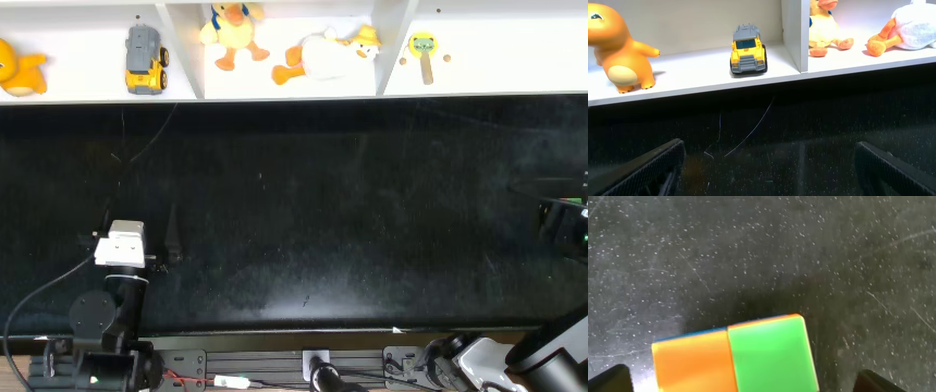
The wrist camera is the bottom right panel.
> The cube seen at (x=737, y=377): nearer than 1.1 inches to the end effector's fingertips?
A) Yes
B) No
A
